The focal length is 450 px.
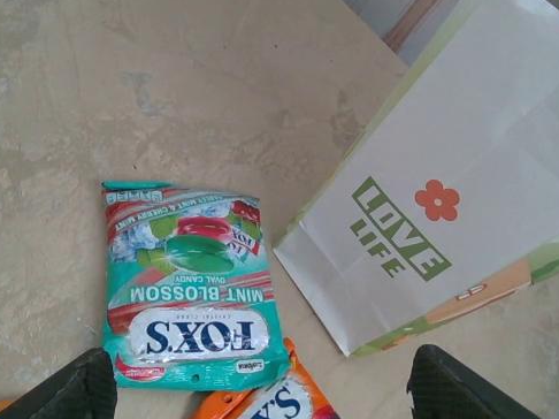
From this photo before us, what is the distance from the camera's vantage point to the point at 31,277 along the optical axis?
0.296 meters

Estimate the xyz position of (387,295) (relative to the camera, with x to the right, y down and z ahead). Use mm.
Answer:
(75, 60, 317)

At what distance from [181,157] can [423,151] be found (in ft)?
0.728

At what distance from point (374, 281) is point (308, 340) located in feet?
0.278

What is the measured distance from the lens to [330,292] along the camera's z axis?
0.360m

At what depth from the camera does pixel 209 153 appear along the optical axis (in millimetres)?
415

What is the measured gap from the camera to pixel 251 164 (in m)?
0.431

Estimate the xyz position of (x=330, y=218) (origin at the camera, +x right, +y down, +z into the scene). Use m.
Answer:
(0.037, 0.006, 0.328)

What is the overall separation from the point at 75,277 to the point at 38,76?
18.6 centimetres

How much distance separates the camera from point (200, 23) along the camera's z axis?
0.497 metres

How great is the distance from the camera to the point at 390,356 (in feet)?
1.296

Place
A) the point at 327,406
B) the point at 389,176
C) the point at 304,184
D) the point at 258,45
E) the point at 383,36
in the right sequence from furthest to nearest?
the point at 383,36 → the point at 258,45 → the point at 304,184 → the point at 327,406 → the point at 389,176

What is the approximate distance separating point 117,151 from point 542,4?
1.010 feet

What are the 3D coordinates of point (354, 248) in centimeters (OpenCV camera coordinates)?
(5.3, 2.7, 32.1)

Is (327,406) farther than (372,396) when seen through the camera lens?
No

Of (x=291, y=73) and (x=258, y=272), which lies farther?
(x=291, y=73)

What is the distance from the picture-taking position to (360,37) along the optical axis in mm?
628

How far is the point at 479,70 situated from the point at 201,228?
208 millimetres

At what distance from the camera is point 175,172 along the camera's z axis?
388 mm

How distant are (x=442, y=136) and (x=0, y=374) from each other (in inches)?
11.55

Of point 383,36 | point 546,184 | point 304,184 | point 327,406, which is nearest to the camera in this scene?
point 546,184

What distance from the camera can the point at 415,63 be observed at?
25.1 cm

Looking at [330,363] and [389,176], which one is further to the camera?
[330,363]
